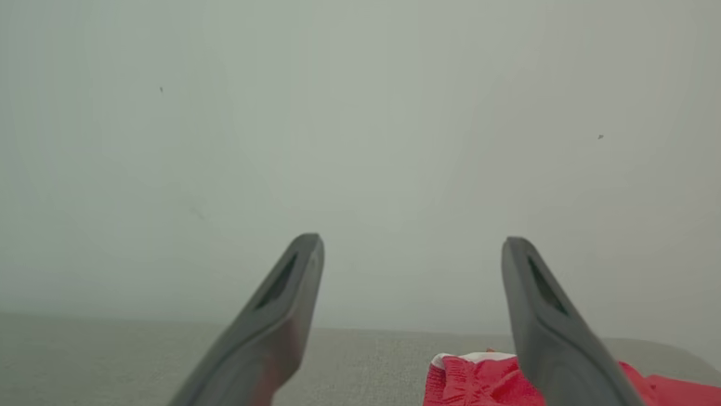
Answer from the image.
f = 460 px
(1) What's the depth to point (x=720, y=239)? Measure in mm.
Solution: ~532 mm
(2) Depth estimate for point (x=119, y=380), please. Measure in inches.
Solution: ~16.0 in
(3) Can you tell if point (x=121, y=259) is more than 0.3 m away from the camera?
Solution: Yes
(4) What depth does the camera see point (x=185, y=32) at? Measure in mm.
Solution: ~573 mm
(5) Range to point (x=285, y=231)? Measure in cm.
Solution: ~62.4 cm
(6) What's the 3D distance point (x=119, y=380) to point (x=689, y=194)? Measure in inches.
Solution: ~25.0 in
